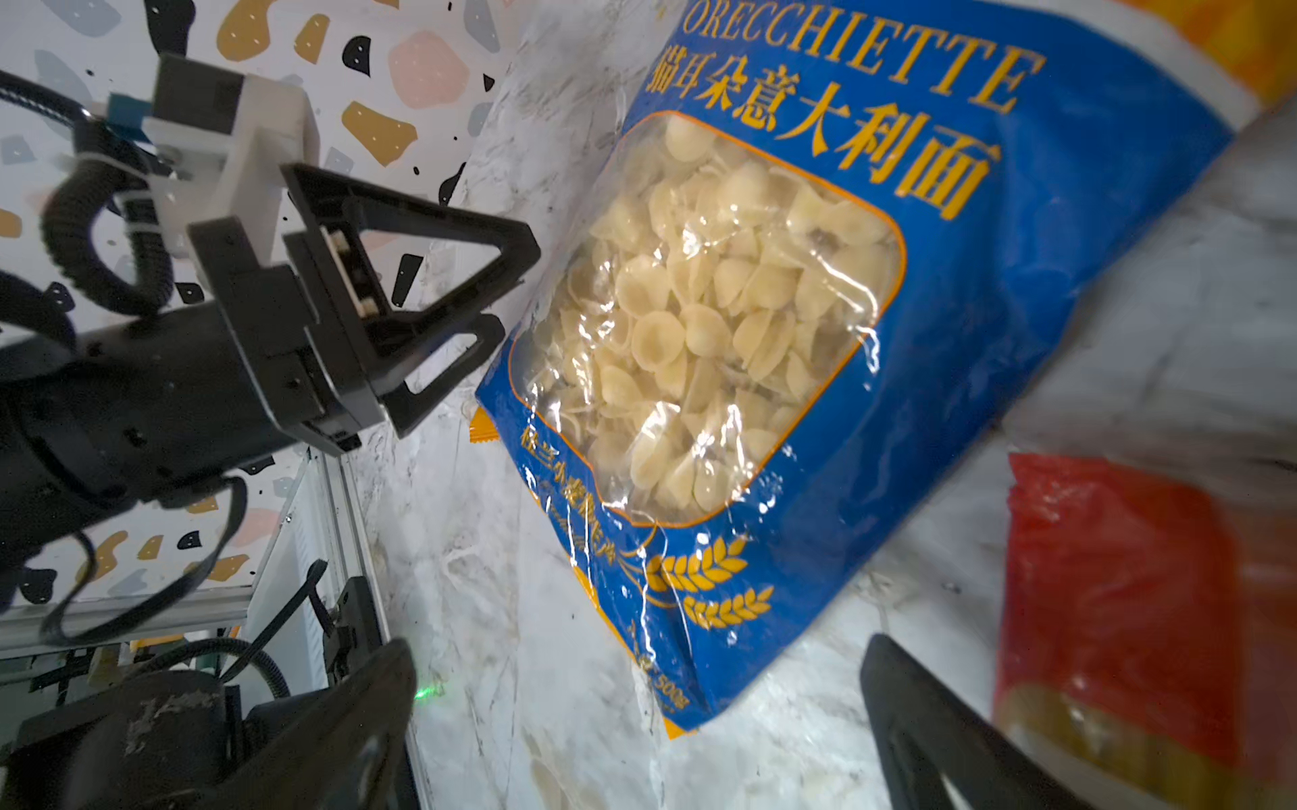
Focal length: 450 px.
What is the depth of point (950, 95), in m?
0.101
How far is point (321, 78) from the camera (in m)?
0.353
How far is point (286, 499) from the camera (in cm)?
52.2
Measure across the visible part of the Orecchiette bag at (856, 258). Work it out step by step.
Actual span ≈ 15.7 cm
Edge pixels: (648, 74), (1013, 397)
Apparent span = √((1013 - 648)² + (397 - 74)²) = 487 px
